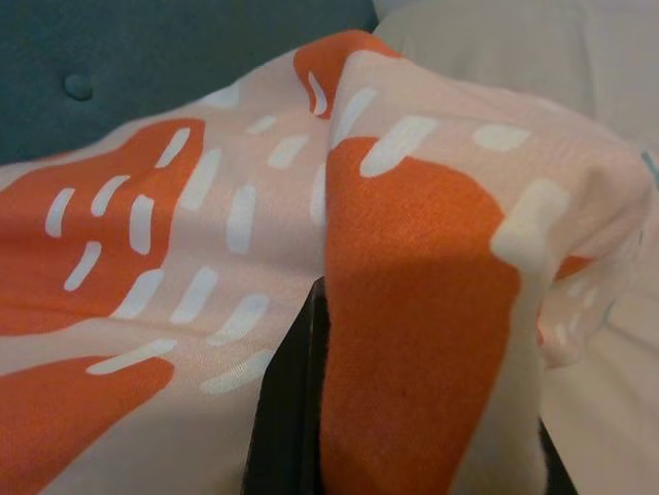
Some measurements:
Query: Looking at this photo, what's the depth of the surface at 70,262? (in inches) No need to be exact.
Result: 5 inches.
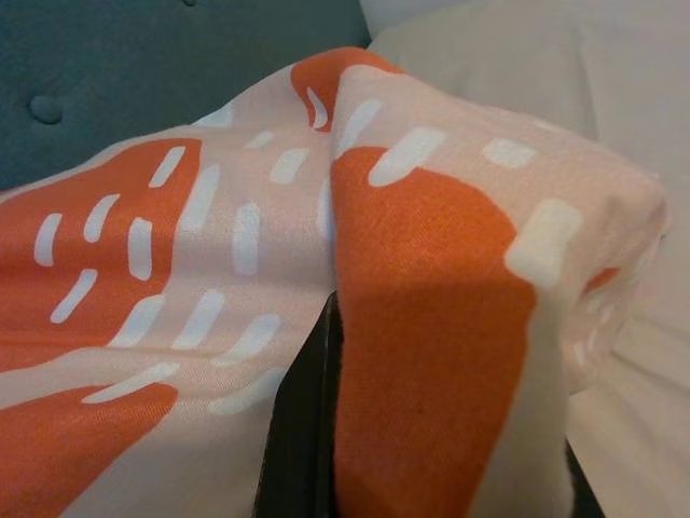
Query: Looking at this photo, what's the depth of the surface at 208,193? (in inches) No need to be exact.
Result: 5 inches.
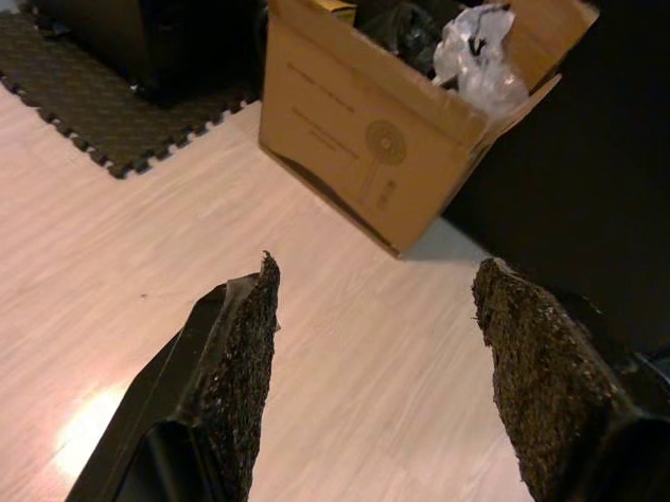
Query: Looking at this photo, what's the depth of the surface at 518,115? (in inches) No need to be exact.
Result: 23 inches.
